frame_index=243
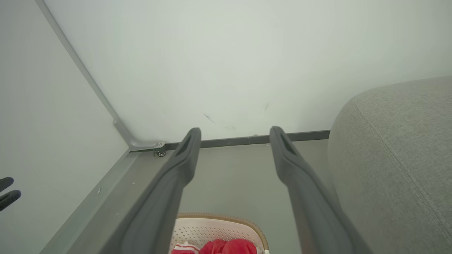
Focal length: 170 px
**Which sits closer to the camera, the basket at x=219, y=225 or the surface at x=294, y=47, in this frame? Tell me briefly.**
The closer one is the basket at x=219, y=225.

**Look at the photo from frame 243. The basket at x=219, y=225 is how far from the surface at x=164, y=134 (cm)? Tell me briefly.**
About 64.8 centimeters, straight-line.

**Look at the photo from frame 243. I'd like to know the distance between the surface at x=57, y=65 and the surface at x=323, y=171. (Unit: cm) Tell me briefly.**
The distance is about 116.3 centimeters.

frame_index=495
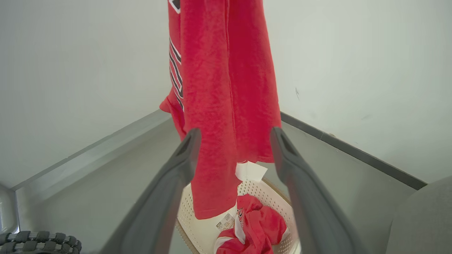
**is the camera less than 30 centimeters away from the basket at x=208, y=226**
no

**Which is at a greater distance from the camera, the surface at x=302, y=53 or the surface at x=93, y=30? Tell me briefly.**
Farther: the surface at x=302, y=53

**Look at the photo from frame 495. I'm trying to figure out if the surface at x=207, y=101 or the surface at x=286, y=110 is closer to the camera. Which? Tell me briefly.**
The surface at x=207, y=101 is closer to the camera.

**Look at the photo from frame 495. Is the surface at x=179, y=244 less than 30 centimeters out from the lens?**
no

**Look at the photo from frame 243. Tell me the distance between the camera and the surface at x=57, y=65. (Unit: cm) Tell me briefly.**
Close to 69.8 centimeters.

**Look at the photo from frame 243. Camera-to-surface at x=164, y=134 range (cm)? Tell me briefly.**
Approximately 97.1 centimeters.

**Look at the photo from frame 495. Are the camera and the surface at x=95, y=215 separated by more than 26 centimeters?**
yes

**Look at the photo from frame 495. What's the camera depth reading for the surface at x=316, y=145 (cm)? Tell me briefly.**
The camera is 81.9 centimeters from the surface at x=316, y=145.

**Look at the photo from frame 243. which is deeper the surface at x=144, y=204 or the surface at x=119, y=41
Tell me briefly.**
Farther: the surface at x=119, y=41

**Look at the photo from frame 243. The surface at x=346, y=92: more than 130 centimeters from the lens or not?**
no

